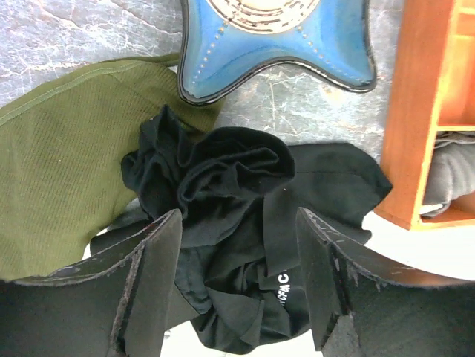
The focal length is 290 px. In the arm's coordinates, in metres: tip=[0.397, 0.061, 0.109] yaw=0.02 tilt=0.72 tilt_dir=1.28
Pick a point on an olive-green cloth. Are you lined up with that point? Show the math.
Olive-green cloth: pixel (67, 156)
Where the gripper would land if it went straight down: (225, 200)
Offset right in the picture: about -0.093 m
Offset up in the picture: about 0.027 m
Picture right, in the arm's axes = (cos(yaw), sin(yaw)) = (cos(0.02), sin(0.02)) = (1.000, 0.020)
Picture up, in the arm's axes = (-sin(yaw), cos(yaw)) = (-0.020, 1.000)
Move = offset right * picture right + offset up * picture up = -0.093 * (1.000, 0.020) + 0.027 * (-0.020, 1.000) = (-0.094, 0.025) m
New position = tip + move = (0.397, 0.061) + (-0.094, 0.025) = (0.303, 0.086) m
Distance to move = sqrt((-0.094)^2 + 0.025^2) = 0.097 m
Lined up (within 0.02 m)? 0.097 >= 0.02, so no
